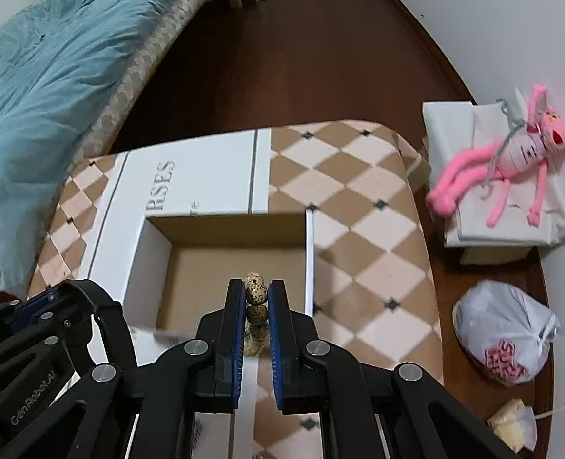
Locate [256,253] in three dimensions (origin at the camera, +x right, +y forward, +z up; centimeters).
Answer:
(-2.9, 33.6, -2.7)

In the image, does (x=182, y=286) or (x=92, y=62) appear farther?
(x=92, y=62)

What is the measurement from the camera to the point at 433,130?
2.291 feet

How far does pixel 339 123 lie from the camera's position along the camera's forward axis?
1.362 feet

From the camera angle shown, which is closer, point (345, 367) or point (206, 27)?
point (345, 367)

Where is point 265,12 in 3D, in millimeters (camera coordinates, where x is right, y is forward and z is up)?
(-77, 1591, 1412)

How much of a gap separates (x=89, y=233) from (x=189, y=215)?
0.685 feet

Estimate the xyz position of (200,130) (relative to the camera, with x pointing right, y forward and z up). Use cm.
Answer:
(-31.9, 110.0, 38.5)

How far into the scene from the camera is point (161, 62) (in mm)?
1442

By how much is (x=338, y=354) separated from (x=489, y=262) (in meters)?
0.75

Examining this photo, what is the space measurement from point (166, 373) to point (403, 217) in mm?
321

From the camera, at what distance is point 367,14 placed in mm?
1436

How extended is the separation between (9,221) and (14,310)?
353mm

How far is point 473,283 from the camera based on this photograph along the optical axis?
689mm

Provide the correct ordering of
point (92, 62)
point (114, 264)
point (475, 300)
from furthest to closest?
1. point (475, 300)
2. point (92, 62)
3. point (114, 264)

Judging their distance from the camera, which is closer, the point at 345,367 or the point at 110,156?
the point at 345,367

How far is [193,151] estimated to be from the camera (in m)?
0.43

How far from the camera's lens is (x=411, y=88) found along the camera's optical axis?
3.526ft

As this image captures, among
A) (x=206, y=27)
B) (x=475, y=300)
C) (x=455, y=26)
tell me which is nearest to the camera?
(x=475, y=300)

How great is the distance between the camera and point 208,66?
1.32 m

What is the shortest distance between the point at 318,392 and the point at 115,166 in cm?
49.6

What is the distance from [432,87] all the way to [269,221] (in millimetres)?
1168

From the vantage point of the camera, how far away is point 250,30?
1.47 m
